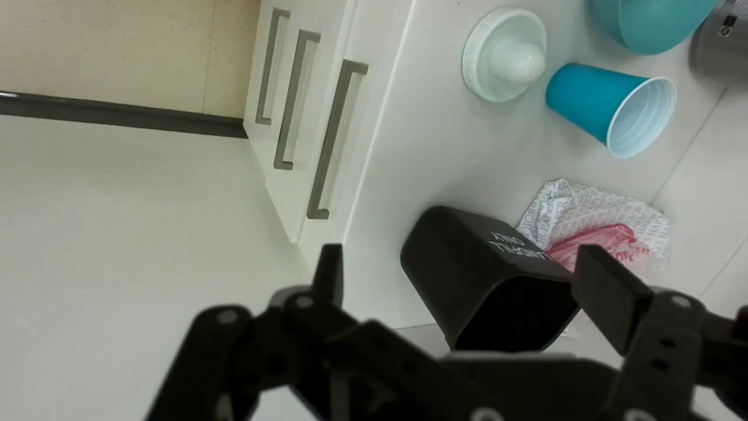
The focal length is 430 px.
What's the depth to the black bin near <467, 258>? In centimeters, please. About 48.2 cm
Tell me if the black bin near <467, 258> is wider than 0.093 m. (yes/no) Yes
